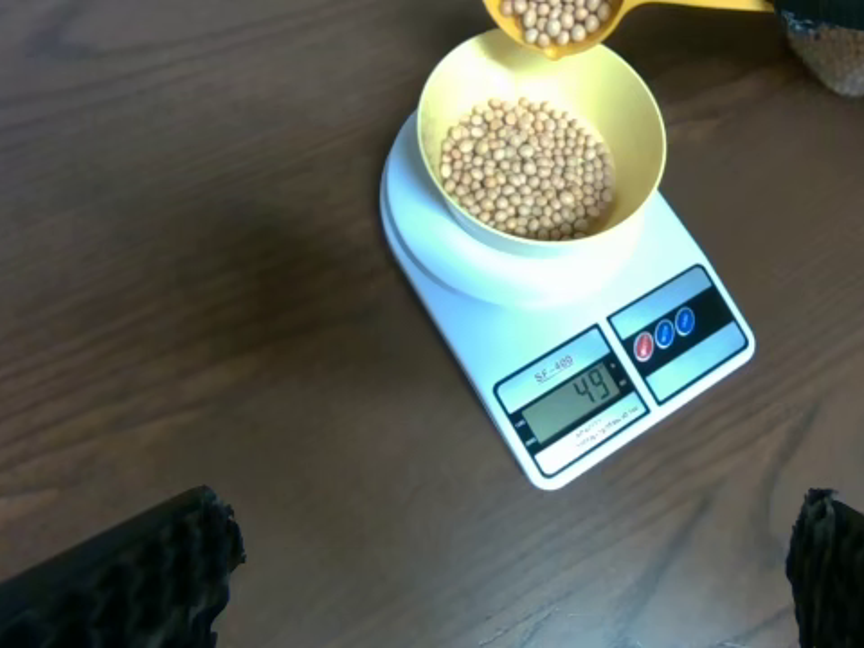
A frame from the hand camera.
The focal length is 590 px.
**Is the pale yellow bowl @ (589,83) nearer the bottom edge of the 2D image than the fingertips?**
no

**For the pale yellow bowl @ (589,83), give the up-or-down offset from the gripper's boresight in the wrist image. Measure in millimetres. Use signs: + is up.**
51

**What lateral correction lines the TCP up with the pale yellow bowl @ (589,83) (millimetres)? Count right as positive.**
37

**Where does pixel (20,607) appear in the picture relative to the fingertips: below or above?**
below

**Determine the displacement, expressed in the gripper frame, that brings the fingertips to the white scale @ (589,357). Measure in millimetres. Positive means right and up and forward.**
(37, -81, 201)

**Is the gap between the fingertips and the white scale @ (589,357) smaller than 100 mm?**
no

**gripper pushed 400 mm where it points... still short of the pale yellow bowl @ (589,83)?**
no

